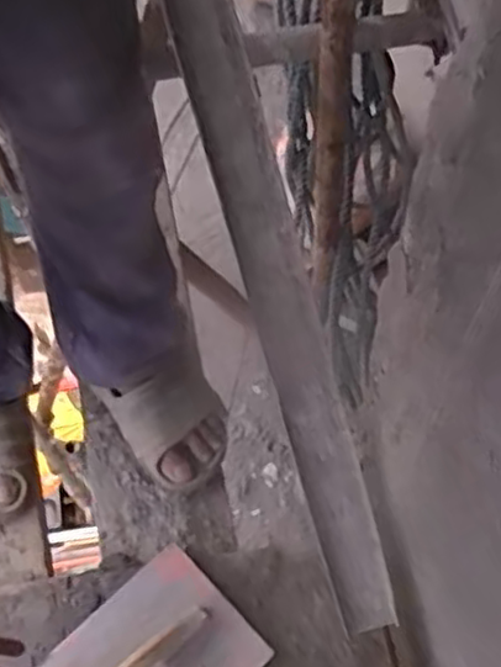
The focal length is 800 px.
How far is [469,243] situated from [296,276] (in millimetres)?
142

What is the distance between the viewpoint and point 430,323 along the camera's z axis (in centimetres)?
67.2

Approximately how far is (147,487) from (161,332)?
180mm

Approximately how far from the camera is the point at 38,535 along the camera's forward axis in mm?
869

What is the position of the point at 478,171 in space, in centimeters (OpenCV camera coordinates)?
(14.8, -10.1, 53.4)

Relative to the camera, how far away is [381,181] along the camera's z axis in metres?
1.657

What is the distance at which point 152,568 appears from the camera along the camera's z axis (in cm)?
81.6

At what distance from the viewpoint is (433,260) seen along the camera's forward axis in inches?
25.54

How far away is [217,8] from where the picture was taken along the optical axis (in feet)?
1.602

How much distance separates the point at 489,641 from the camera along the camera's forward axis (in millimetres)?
629

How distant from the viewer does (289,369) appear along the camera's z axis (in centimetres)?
50.0

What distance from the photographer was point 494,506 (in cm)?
57.9

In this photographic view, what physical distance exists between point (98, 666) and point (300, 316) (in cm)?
45.9

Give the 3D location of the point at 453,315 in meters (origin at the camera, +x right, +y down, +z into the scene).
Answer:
(0.154, -0.012, 0.609)

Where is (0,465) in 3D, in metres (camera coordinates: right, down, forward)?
(-0.264, 0.144, 0.859)
